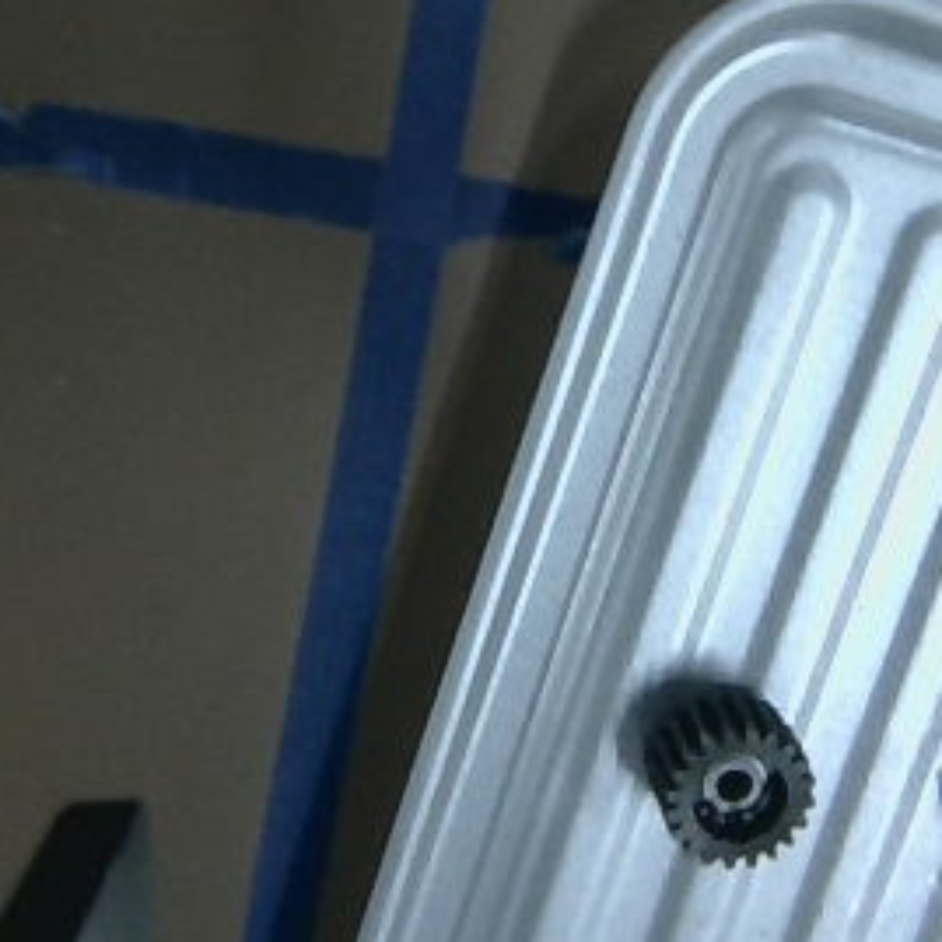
**Question:** What is the depth value of the small black toothed bearing gear at [730, 772], in cm?
**Answer:** 23.3

**Question:** Check whether the width of the small black toothed bearing gear at [730, 772] is under 1 cm.
**Answer:** No.

